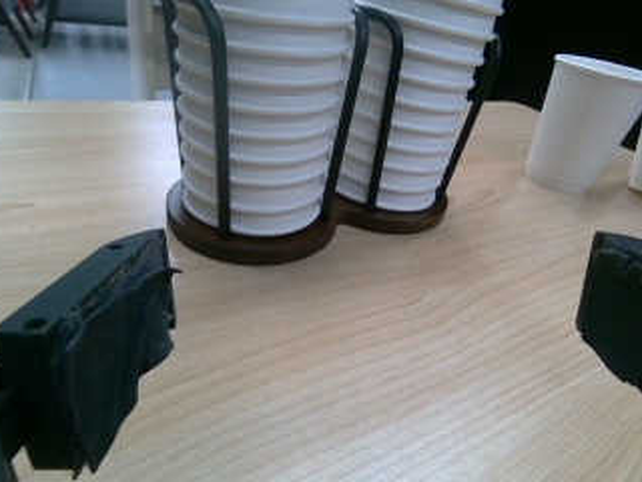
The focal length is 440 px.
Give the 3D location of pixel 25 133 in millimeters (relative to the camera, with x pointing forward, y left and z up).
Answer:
(341, 230, 84)

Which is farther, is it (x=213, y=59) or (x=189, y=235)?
(x=189, y=235)

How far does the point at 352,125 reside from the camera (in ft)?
0.908

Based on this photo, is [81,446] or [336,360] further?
[336,360]

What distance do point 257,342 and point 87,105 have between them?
335mm

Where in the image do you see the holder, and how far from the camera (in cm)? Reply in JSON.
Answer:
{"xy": [307, 235], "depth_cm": 25.7}

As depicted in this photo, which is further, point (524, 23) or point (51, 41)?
point (51, 41)

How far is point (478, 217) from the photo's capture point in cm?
33.7

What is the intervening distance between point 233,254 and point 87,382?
174 millimetres

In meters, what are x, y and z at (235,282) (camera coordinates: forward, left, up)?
(0.231, 0.045, -0.022)

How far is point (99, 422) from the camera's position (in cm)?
7.0

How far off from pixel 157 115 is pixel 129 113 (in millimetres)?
25

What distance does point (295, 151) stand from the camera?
0.223 metres

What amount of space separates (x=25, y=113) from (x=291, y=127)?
11.57 inches

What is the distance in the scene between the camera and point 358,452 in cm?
16.0

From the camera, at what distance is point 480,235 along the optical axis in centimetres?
31.3

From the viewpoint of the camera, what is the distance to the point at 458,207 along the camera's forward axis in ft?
1.132

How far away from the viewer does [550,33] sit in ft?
4.415
